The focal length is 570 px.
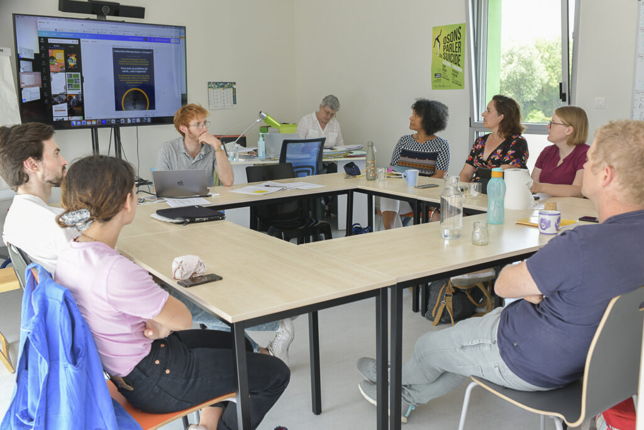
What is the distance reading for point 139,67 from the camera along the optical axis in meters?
5.75

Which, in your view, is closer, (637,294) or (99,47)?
(637,294)

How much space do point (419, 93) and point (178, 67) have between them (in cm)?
257

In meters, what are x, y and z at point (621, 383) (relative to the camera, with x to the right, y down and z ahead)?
(0.82, 0.46, 1.56)

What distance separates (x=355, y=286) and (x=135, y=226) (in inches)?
53.5

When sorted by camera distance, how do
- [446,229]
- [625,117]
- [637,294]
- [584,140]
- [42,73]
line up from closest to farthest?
1. [637,294]
2. [446,229]
3. [584,140]
4. [625,117]
5. [42,73]

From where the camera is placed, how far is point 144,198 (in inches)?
133

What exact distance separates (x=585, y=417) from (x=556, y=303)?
1.00 ft

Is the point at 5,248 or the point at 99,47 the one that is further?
the point at 99,47

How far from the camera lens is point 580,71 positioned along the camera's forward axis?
453cm

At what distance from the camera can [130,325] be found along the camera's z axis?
4.89ft

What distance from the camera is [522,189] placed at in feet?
9.40

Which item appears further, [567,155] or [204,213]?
[567,155]

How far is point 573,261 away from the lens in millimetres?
1434

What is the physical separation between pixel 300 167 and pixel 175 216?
231 centimetres

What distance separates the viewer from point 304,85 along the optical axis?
24.5ft

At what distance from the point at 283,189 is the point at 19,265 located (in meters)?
1.83

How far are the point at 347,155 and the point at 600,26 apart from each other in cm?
247

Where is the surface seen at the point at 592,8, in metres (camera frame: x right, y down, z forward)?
(2.08, -1.59, 4.38)

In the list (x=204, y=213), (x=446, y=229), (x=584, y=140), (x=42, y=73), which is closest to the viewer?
(x=446, y=229)

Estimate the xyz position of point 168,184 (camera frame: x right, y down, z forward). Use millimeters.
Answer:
(-899, -176, 3314)

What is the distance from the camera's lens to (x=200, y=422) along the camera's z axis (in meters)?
1.81

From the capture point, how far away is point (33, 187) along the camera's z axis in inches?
89.7
